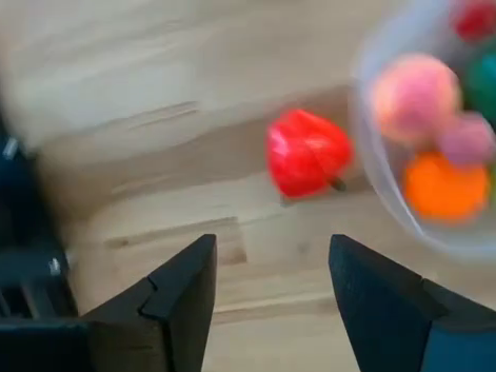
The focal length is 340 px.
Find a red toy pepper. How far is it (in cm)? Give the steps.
Position in the image: (311, 153)
Opposite edges: (274, 123), (333, 182)
Apparent size = √((333 - 274)² + (182 - 123)²) = 83 px
Actual size ≈ 5.6 cm
Depth = focal length × actual size / apparent size = 340 × 5.6 / 83 = 22.9 cm
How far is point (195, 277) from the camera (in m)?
0.076
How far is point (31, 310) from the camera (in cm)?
31.6
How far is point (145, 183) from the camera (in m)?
0.293
